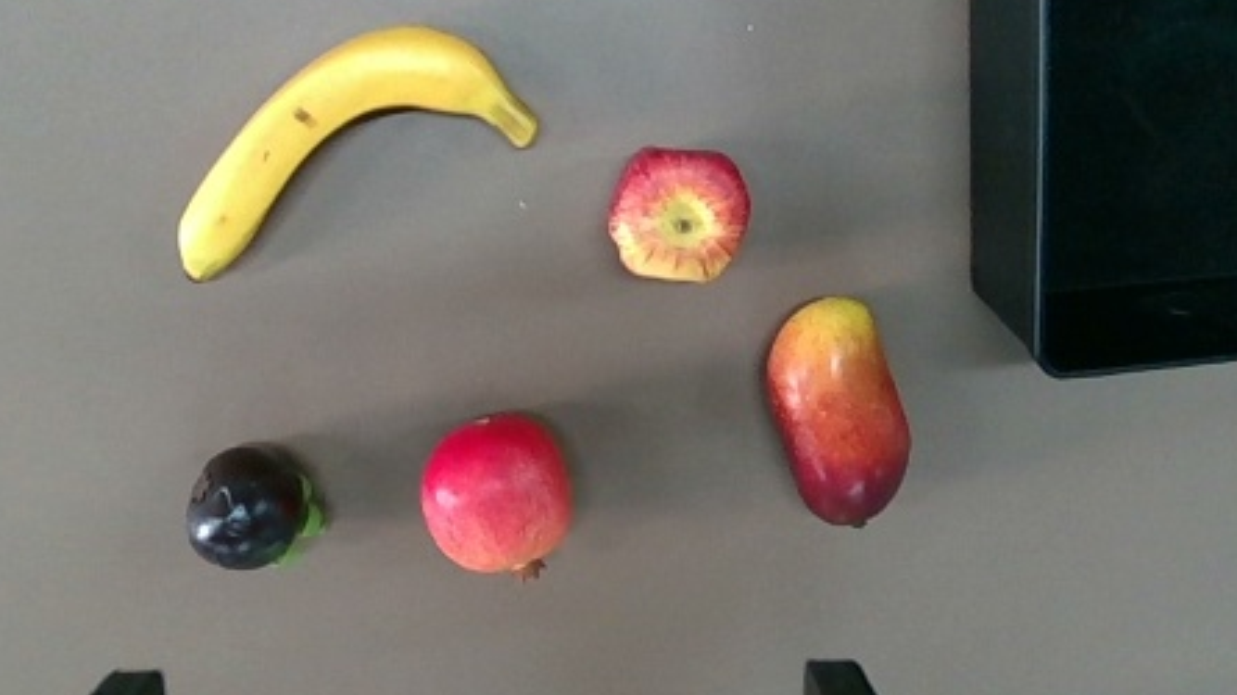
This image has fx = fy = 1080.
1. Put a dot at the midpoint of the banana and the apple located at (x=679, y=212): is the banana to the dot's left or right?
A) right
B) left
B)
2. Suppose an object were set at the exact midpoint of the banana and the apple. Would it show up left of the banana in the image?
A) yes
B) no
B)
